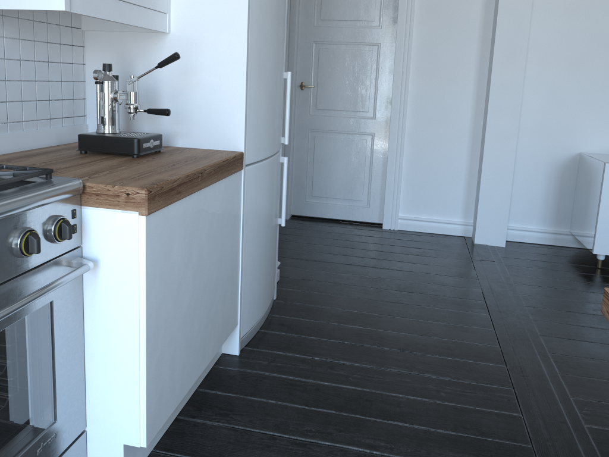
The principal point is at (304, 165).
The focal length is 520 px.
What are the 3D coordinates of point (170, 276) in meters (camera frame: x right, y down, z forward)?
(-0.39, 0.32, 1.53)

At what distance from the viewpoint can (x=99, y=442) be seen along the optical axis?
1.48 meters

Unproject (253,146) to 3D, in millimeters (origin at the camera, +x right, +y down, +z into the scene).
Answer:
(-212, -83, 2181)

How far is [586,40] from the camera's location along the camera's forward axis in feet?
12.5

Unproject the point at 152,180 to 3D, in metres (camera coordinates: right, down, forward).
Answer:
(-0.42, 0.04, 1.45)

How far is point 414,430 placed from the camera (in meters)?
1.80

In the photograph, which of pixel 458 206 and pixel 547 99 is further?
pixel 458 206

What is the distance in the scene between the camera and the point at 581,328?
265 centimetres

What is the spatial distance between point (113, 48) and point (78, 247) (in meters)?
1.05

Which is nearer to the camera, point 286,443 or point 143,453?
point 143,453

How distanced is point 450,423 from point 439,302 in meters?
1.07

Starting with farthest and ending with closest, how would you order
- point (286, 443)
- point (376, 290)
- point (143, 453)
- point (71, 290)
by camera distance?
point (376, 290), point (286, 443), point (143, 453), point (71, 290)

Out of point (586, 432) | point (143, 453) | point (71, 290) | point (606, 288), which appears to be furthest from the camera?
point (586, 432)

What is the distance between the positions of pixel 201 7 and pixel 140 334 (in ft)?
4.08

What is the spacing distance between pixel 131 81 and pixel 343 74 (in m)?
2.61

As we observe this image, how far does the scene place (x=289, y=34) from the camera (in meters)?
4.22

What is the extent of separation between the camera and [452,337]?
249 cm

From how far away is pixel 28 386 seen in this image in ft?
4.06

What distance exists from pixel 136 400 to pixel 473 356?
1513 millimetres

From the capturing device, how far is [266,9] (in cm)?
218

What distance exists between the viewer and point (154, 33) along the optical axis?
210 cm

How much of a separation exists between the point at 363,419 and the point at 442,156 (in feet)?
8.67

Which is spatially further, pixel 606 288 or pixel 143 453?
pixel 143 453
